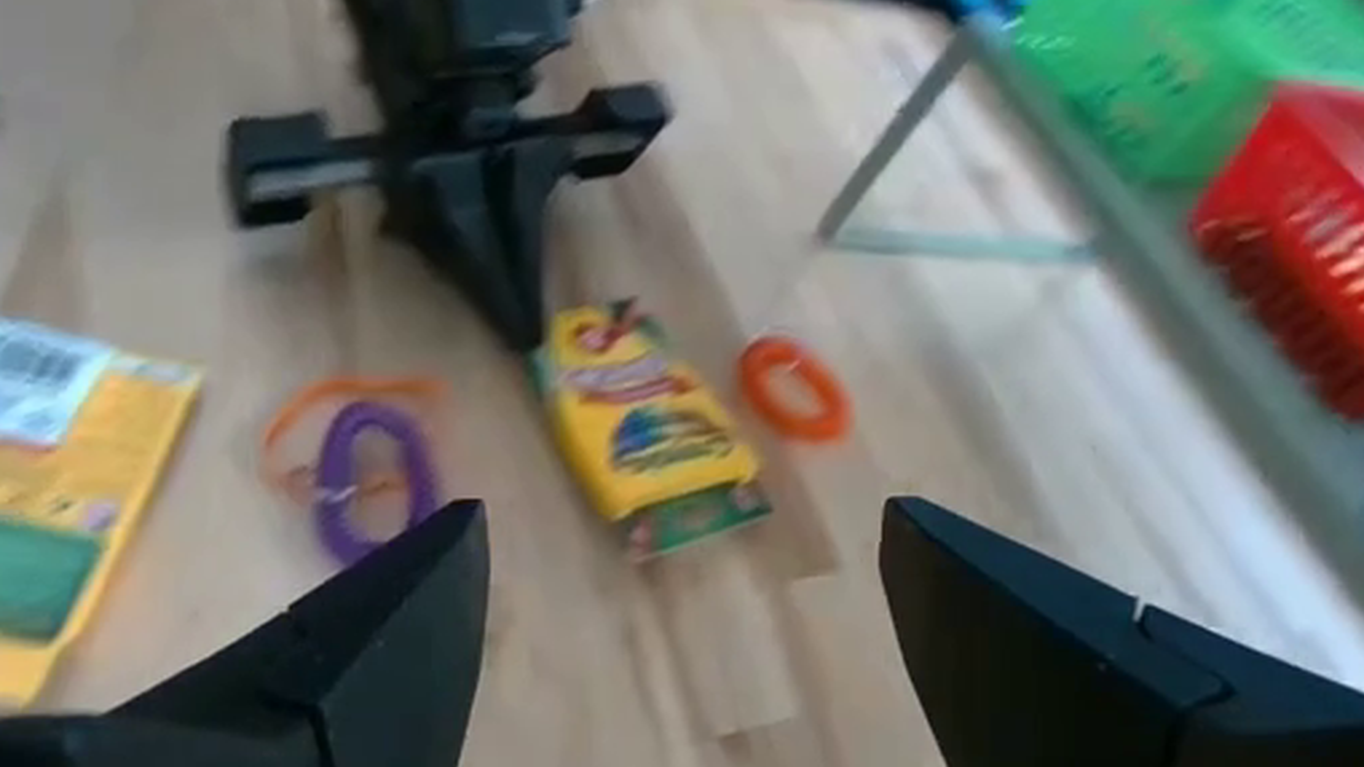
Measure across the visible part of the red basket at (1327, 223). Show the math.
Actual span ≈ 10.3 cm
Edges: (1325, 89), (1325, 398)
Span in pixels = 398 − 89 = 309 px
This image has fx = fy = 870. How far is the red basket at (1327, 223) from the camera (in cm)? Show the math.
Depth = focal length × actual span ÷ span in pixels = 870 × 10.3 ÷ 309 = 29.0 cm
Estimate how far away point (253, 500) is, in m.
0.285
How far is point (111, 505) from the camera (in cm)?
26.0
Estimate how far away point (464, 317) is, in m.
0.361
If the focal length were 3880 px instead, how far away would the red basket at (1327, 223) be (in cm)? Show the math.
Depth = focal length × actual span ÷ span in pixels = 3880 × 10.3 ÷ 309 = 129.3 cm
